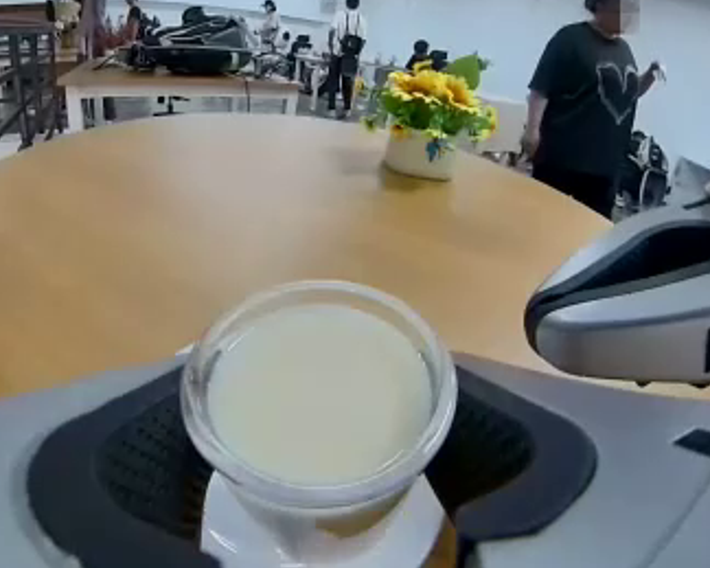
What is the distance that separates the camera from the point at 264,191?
0.38 meters

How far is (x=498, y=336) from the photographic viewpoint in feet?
0.85

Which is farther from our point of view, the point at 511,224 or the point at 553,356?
the point at 511,224

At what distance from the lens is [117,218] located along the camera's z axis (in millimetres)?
277

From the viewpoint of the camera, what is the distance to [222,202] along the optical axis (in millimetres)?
343

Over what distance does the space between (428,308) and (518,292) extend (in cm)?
10.3

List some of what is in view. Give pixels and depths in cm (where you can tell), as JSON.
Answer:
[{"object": "cup", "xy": [316, 391], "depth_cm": 7.5}, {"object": "person", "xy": [590, 106]}]

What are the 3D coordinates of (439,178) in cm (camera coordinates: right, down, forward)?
(14.2, -16.7, 52.0)

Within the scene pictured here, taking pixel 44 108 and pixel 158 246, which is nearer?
pixel 158 246

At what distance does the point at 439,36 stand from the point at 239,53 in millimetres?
5346

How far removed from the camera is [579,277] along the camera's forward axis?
0.12 meters

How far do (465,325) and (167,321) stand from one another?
21.9 cm

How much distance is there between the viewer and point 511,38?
4.00 metres

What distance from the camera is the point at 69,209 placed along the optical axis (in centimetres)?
26.7

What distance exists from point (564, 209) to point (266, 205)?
504mm

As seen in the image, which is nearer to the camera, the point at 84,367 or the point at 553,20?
the point at 84,367

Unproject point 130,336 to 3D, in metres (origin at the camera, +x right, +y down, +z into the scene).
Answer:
(-0.142, 0.041, 0.191)

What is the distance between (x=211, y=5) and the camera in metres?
4.05
